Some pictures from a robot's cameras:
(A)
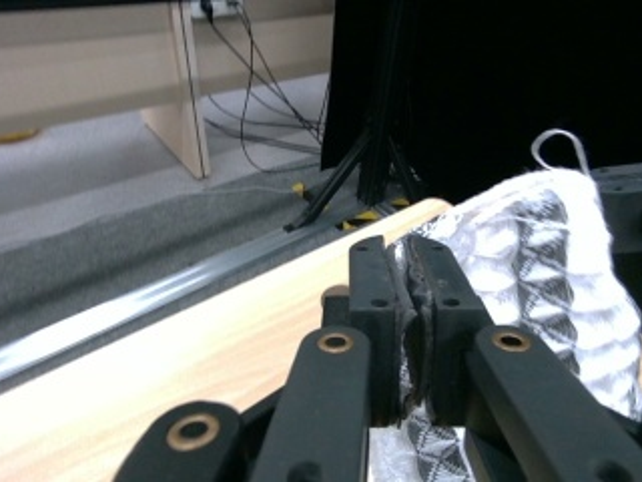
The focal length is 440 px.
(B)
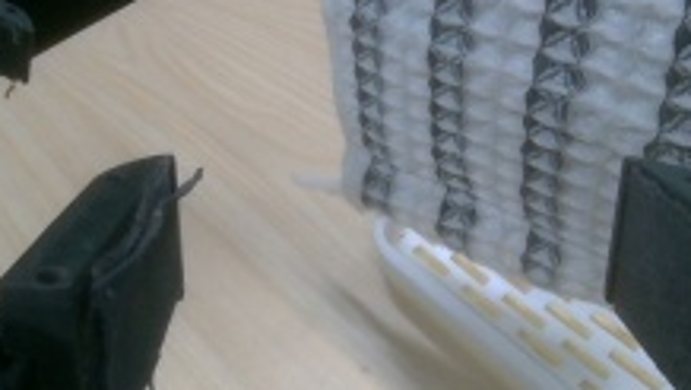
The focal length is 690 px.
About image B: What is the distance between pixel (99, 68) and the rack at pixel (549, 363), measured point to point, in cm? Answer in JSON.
{"result_cm": 38.4}

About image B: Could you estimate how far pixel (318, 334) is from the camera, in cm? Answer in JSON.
{"result_cm": 32.0}

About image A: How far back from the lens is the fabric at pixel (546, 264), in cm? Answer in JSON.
{"result_cm": 11.9}

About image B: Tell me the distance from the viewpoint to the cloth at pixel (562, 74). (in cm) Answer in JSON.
{"result_cm": 17.7}

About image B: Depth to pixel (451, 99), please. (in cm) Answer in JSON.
{"result_cm": 21.2}

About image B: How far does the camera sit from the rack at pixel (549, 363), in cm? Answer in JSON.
{"result_cm": 27.8}

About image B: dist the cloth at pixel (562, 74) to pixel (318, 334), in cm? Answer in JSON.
{"result_cm": 18.5}

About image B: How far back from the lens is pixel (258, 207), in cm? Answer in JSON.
{"result_cm": 38.0}

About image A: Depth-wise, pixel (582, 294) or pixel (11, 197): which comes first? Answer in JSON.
{"result": "pixel (582, 294)"}

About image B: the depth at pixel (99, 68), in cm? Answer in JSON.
{"result_cm": 50.6}

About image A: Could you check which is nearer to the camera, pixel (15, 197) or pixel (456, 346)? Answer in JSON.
{"result": "pixel (456, 346)"}

